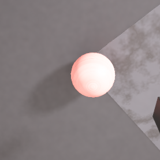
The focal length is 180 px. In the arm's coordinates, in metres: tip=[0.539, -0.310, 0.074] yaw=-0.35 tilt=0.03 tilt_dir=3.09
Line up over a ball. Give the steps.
Ball: pixel (92, 74)
Where the gripper would land: (78, 73)
Error right in the picture: about 0.011 m
Error up in the picture: about 0.001 m
Picture right, in the arm's axes = (cos(yaw), sin(yaw)) = (cos(-0.35), sin(-0.35)) = (0.939, -0.343)
Picture up, in the arm's axes = (-sin(yaw), cos(yaw)) = (0.343, 0.939)
Move = error right * picture right + error up * picture up = 0.011 * (0.939, -0.343) + 0.001 * (0.343, 0.939) = (0.011, -0.003) m
Target = tip + move = (0.539, -0.310) + (0.011, -0.003) = (0.550, -0.313) m
Distance to move = sqrt(0.011^2 + (-0.003)^2) = 0.011 m
Lined up to begin with (within 0.02 m)? 0.011 < 0.02, so yes
